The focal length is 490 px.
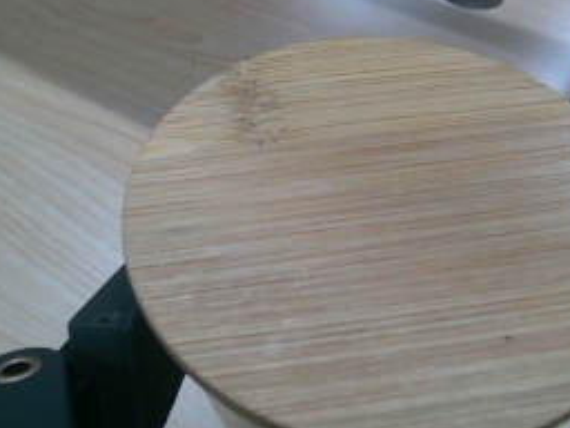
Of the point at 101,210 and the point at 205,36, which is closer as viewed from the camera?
the point at 101,210

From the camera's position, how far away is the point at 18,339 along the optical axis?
0.625 feet

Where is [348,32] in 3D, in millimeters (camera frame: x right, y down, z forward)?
(42, -119, 319)

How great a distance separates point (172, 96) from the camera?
280mm

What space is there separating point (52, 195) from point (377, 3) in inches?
9.76

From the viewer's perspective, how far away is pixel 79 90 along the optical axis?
28.5cm

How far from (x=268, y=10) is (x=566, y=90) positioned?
0.199m

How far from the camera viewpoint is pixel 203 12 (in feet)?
1.100

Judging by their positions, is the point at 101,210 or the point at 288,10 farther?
the point at 288,10

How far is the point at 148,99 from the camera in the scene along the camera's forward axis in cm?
28.0

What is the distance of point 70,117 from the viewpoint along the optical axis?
0.271 metres

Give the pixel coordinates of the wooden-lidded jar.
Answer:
(390, 241)

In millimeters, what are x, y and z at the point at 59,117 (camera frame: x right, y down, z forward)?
(-121, -52, 271)

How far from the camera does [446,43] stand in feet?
1.022

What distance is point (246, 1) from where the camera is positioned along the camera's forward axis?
1.130 feet

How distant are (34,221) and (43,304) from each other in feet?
0.146

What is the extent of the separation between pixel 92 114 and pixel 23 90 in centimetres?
4.9
